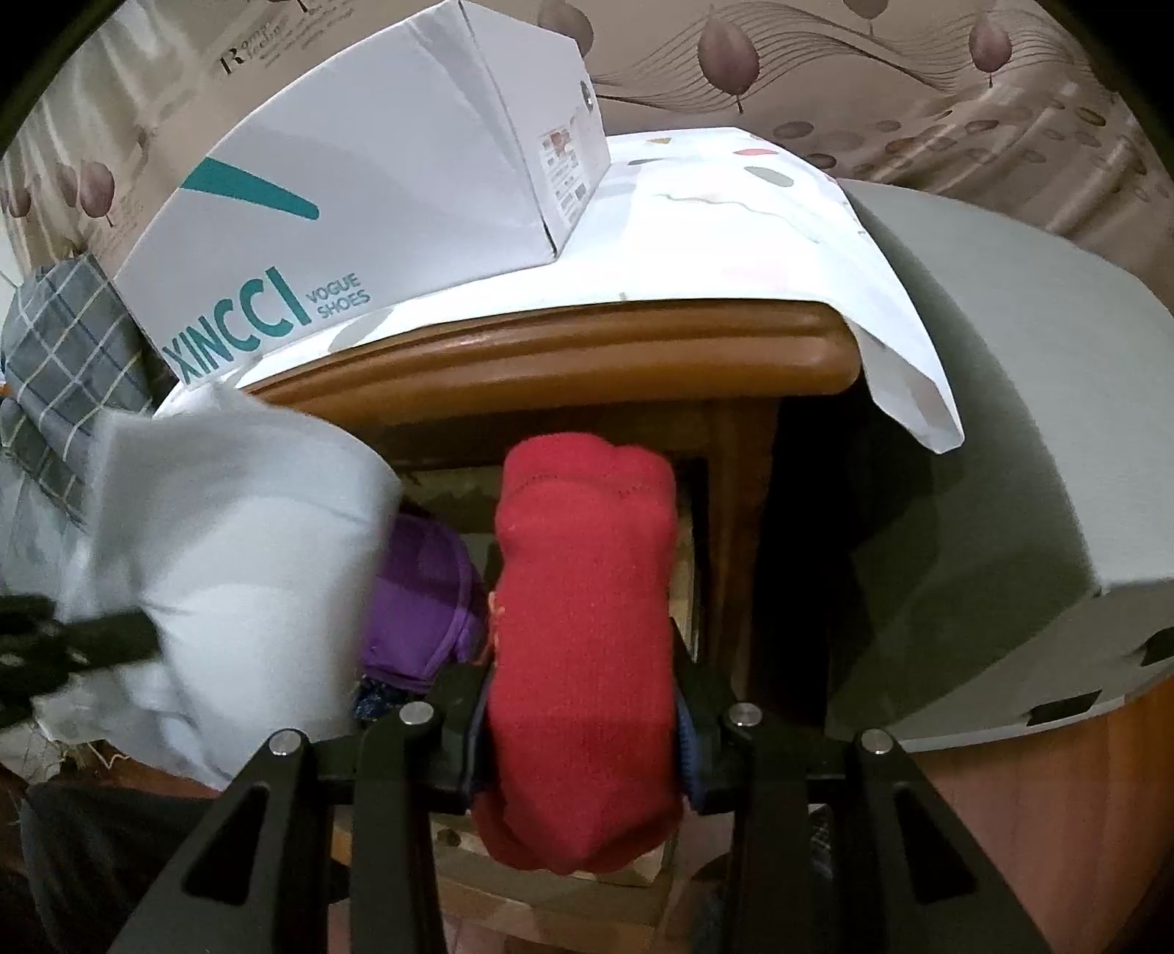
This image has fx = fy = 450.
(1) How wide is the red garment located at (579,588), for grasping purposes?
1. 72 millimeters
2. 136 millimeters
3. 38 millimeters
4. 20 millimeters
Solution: 3.
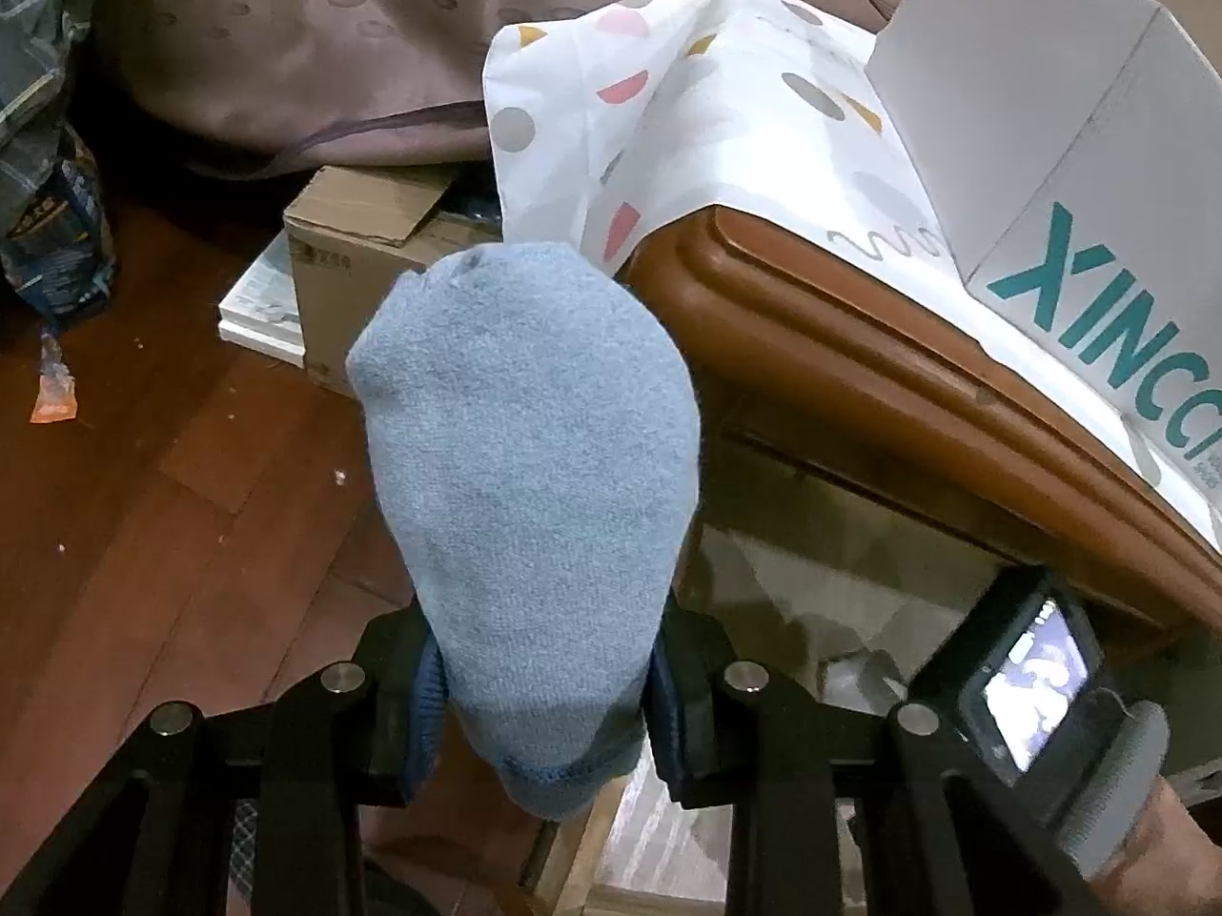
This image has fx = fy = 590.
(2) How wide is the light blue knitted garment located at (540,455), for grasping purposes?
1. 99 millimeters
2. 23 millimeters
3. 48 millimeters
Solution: 3.
